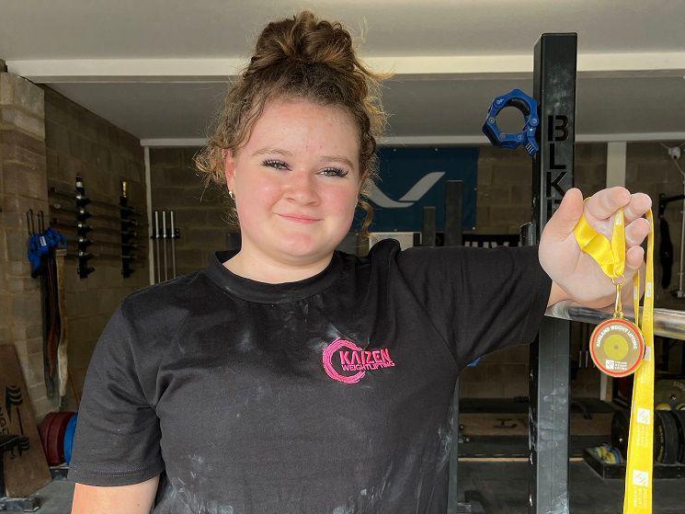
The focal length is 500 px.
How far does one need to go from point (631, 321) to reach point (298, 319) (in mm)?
496

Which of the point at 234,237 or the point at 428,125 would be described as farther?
the point at 428,125

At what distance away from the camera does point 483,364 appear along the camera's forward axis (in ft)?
18.6

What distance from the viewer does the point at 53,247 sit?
349 centimetres

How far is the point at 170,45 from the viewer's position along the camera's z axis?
3.17 meters

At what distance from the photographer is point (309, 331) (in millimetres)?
830

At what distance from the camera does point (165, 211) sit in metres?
5.69

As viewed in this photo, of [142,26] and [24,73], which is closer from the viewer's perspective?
[142,26]

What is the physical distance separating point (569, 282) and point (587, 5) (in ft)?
8.20

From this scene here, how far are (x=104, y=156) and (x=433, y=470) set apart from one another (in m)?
4.77

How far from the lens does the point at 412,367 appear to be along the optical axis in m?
0.80

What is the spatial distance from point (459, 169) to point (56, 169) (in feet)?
12.8

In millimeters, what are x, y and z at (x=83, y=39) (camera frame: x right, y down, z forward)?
(-1553, -1308, 3065)

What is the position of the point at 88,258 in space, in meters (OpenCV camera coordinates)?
(-2.13, 0.02, 4.30)

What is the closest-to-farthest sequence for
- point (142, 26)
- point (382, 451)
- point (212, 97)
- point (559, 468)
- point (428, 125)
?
point (382, 451), point (559, 468), point (142, 26), point (212, 97), point (428, 125)

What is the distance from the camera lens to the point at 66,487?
10.8ft

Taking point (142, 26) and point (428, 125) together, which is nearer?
point (142, 26)

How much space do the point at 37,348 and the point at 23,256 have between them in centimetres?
64

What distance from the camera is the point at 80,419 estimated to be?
84 cm

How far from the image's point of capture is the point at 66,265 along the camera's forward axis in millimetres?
4054

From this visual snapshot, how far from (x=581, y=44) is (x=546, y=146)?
2.51 metres

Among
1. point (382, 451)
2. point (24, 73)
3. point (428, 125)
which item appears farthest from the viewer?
point (428, 125)

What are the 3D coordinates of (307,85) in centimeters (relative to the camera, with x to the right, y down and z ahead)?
(-6, -29, 85)
